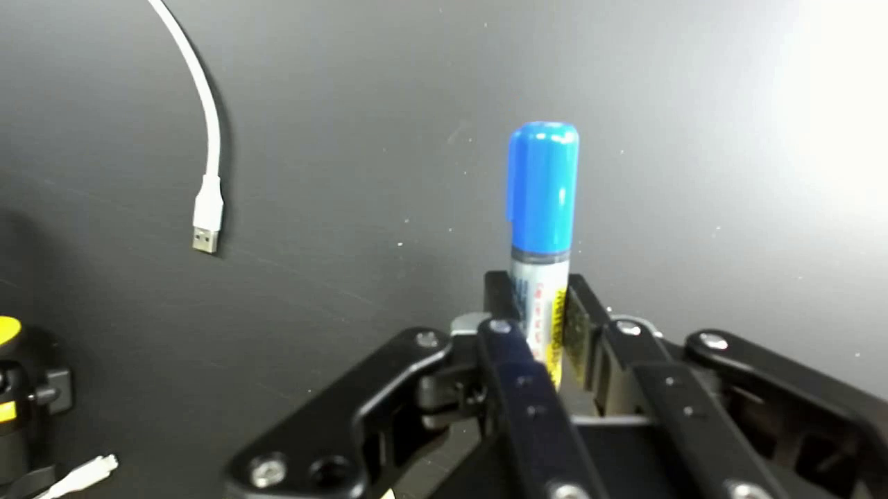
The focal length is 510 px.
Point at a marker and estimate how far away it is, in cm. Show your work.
Pixel: (544, 144)
Endpoints: (511, 251), (569, 255)
Span in pixels = √((569 - 511)² + (255 - 251)²) = 58 px
Real span ≈ 1.7 cm
Depth = focal length · real span / span in pixels = 510 · 1.7 / 58 = 14.9 cm
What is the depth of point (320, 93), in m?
0.27
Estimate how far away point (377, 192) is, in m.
0.28
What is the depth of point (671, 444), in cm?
8.3
